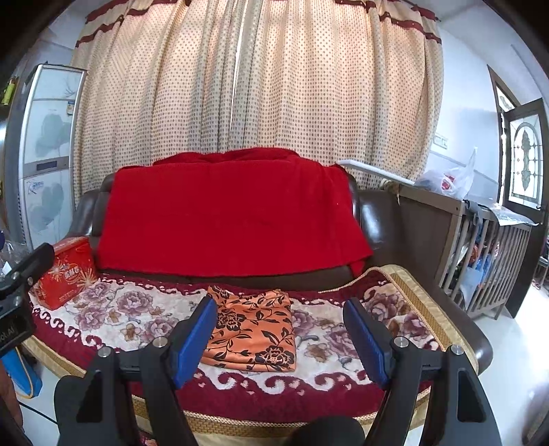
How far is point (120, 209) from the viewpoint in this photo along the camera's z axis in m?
0.881

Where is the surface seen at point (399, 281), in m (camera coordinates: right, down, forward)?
(0.484, 0.167, 0.724)

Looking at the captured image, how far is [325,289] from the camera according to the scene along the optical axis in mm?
868

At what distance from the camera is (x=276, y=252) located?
0.882 m

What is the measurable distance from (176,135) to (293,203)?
2.869 ft

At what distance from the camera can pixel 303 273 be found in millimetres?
868

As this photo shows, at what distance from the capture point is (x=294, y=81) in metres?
1.044

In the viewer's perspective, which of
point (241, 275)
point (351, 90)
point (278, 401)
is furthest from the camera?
point (351, 90)

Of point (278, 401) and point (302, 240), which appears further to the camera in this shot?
point (302, 240)

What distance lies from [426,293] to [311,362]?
1.767ft

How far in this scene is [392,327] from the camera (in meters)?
0.579

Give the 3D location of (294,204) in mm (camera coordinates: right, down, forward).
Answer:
(76, -154, 929)

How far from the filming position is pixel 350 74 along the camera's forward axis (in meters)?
1.030

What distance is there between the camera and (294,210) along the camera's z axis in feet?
3.035

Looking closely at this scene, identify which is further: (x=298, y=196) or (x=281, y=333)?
(x=298, y=196)

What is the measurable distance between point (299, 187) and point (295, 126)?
504 millimetres

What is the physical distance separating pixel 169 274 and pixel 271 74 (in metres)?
1.285
